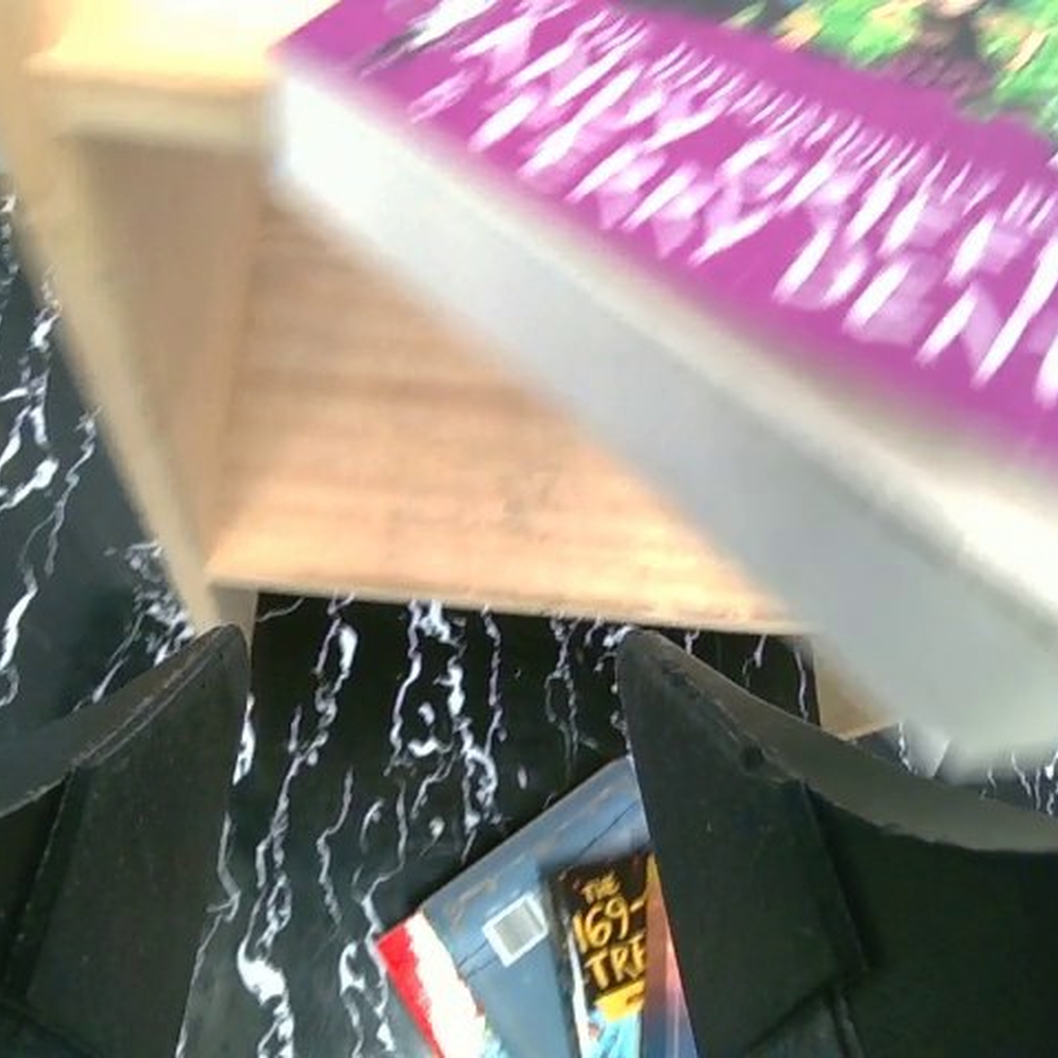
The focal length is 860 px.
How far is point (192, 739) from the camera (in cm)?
11.2
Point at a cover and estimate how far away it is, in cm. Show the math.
Pixel: (598, 893)
Edge pixels: (566, 952), (645, 956)
Size in pixels = √((645 − 566)² + (956 − 952)²) = 79 px
Physical size ≈ 4.1 cm
Distance = focal length × physical size / size in pixels = 860 × 4.1 / 79 = 44.6 cm
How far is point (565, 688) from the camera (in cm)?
54.4
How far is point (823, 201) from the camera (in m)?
0.097
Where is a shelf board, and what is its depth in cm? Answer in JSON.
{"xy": [389, 468], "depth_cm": 34.6}
